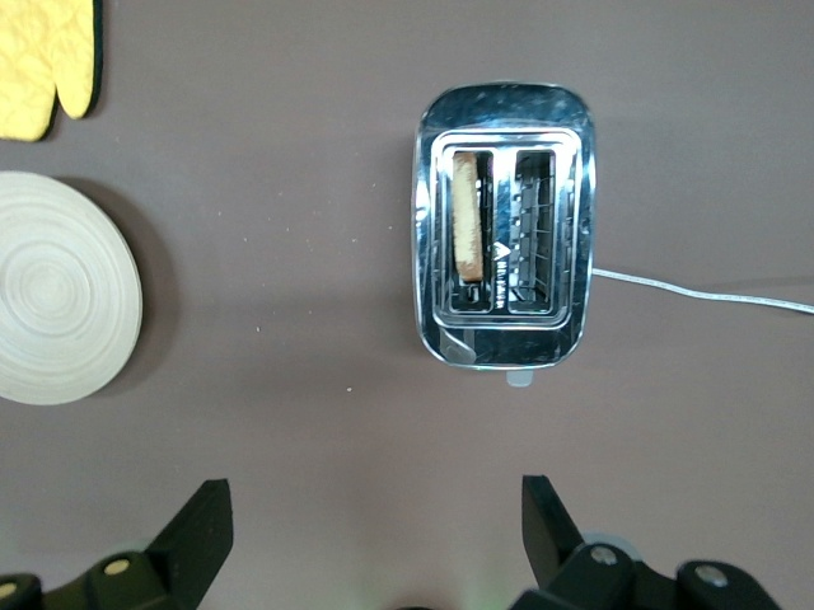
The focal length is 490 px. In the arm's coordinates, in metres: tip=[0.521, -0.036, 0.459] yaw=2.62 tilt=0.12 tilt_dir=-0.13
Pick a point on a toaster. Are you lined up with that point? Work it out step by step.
Toaster: pixel (501, 240)
Going straight down, the gripper lands at: (429, 322)
Offset right in the picture ~ 0.063 m
Offset up in the picture ~ 0.073 m
Picture right, in the arm's axes = (cos(yaw), sin(yaw)) = (cos(2.62), sin(2.62)) = (-0.867, 0.498)
Picture up, in the arm's axes = (-sin(yaw), cos(yaw)) = (-0.498, -0.867)
Move = offset right * picture right + offset up * picture up = 0.063 * (-0.867, 0.498) + 0.073 * (-0.498, -0.867) = (-0.091, -0.032) m
Target = tip + move = (0.521, -0.036) + (-0.091, -0.032) = (0.430, -0.068) m
Length of the move = sqrt((-0.091)**2 + (-0.032)**2) = 0.096 m
Lined up (within 0.02 m)? 0.096 >= 0.02, so no
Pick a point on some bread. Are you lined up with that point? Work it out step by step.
Bread: pixel (469, 233)
Going straight down, the gripper lands at: (429, 322)
Offset right in the picture ~ 0.035 m
Offset up in the picture ~ 0.080 m
Picture right, in the arm's axes = (cos(yaw), sin(yaw)) = (cos(2.62), sin(2.62)) = (-0.867, 0.498)
Picture up, in the arm's axes = (-sin(yaw), cos(yaw)) = (-0.498, -0.867)
Move = offset right * picture right + offset up * picture up = 0.035 * (-0.867, 0.498) + 0.080 * (-0.498, -0.867) = (-0.070, -0.052) m
Target = tip + move = (0.521, -0.036) + (-0.070, -0.052) = (0.451, -0.088) m
Length of the move = sqrt((-0.070)**2 + (-0.052)**2) = 0.087 m
Lined up (within 0.02 m)? 0.087 >= 0.02, so no
